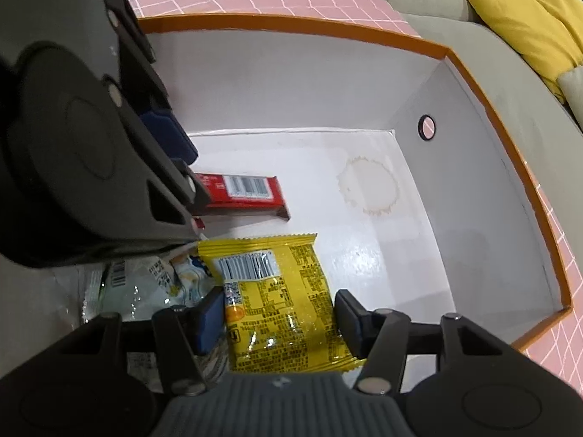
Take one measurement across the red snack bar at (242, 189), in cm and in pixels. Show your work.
True span ≈ 2.5 cm
Edge pixels: (241, 214), (243, 175)
Span in pixels = √((243 - 241)² + (214 - 175)²) = 39 px
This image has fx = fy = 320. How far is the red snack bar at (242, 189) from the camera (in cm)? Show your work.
Depth = focal length · true span / span in pixels = 320 · 2.5 / 39 = 20.5 cm
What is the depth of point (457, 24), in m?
0.521
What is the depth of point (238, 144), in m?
0.249
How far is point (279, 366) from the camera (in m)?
0.119
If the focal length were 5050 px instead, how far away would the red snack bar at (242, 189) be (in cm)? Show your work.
Depth = focal length · true span / span in pixels = 5050 · 2.5 / 39 = 323.7 cm
